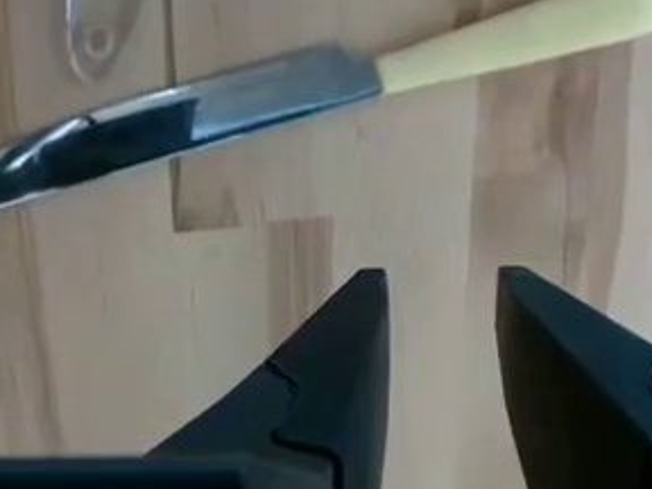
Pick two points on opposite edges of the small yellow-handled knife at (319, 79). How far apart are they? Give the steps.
Physical size ~ 1.6 cm
Endpoints: (311, 49), (328, 110)
Apparent size = sqrt((328 - 311)**2 + (110 - 49)**2) = 63 px
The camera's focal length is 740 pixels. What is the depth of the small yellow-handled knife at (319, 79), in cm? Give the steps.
Depth = focal length * physical size / apparent size = 740 * 1.6 / 63 = 18.8 cm
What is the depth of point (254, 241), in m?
0.199
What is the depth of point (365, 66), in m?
0.198
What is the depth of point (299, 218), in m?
0.203
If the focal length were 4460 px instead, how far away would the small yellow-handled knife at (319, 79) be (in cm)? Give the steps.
Depth = focal length * physical size / apparent size = 4460 * 1.6 / 63 = 113.3 cm
